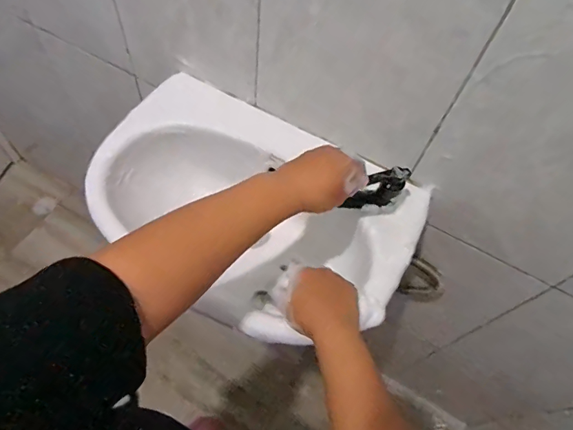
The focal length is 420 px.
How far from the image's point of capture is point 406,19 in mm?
430

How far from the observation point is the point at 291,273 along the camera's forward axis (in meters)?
0.498

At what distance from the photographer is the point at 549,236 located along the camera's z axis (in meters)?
0.540

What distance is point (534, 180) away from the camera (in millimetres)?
495

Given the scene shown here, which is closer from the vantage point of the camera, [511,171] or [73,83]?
[511,171]

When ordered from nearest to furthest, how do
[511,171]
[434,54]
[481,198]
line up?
[434,54]
[511,171]
[481,198]

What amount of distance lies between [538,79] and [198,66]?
455 mm

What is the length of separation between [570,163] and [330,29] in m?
0.295

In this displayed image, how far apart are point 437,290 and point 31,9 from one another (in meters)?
1.347

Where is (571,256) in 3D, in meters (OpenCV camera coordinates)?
(0.359, 0.053, 0.543)

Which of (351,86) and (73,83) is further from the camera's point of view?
(73,83)

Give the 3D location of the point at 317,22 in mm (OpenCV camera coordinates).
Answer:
(35, -217, 479)

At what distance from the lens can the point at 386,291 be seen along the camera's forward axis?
0.508 meters

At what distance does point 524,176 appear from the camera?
1.630 ft

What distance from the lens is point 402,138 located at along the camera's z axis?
1.776ft

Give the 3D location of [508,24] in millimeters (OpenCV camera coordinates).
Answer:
(196, -168, 381)

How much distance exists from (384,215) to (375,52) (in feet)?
0.652

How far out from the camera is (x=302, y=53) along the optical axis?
52.2 centimetres

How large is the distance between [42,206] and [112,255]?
4.658 ft

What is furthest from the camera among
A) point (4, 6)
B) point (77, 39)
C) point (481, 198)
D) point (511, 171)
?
point (77, 39)

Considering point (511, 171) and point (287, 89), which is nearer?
point (511, 171)

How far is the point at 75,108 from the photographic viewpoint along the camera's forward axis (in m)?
1.455

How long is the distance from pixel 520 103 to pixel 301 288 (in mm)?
294
